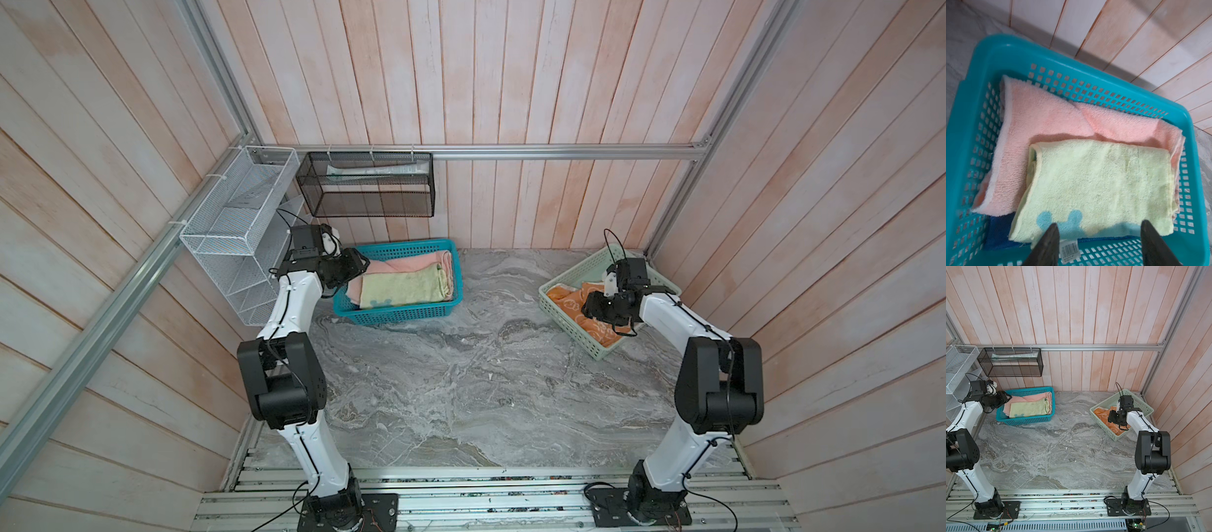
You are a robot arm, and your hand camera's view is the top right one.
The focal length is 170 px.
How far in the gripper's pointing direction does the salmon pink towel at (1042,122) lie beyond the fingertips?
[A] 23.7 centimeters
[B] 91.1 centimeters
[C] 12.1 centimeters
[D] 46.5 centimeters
[C]
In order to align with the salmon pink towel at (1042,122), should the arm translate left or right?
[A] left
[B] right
[A]
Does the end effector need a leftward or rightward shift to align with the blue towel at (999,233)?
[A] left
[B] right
[A]
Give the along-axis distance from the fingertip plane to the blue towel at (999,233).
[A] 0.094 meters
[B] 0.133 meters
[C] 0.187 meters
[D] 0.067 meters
[D]
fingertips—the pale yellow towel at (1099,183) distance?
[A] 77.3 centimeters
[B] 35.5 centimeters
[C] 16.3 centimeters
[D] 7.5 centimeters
[C]
